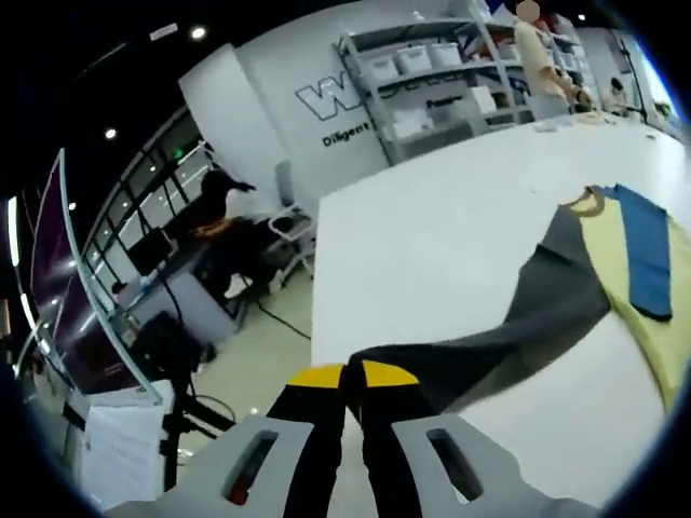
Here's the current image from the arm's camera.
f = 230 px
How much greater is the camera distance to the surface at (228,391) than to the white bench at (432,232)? The surface at (228,391) sits deeper in the scene than the white bench at (432,232), by 840 mm.
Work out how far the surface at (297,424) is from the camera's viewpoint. The surface at (297,424) appears at a camera distance of 55 mm.
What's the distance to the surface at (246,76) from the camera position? Along the camera's viewing axis, the surface at (246,76) is 1677 mm out.
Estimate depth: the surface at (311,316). Looking through the camera, the surface at (311,316) is about 1553 mm away.
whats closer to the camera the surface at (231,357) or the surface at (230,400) When the surface at (231,357) and the surface at (230,400) are compared by distance to the camera, the closer is the surface at (230,400).
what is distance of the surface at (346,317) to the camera The surface at (346,317) sits 318 mm from the camera.
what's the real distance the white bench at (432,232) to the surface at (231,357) The straight-line distance between the white bench at (432,232) and the surface at (231,357) is 1755 mm.
